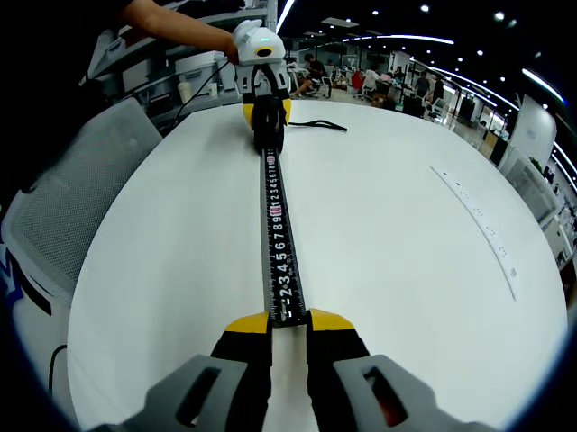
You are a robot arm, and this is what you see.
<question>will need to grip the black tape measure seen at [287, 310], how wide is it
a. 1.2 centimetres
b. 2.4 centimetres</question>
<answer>b.</answer>
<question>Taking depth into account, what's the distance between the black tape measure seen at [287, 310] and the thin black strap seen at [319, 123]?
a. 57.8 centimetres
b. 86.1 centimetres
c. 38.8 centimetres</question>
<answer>c.</answer>
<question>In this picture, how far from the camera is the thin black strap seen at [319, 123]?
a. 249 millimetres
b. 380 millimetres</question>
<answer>b.</answer>
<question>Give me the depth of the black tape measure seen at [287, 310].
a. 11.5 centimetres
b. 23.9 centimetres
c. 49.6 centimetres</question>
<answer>a.</answer>
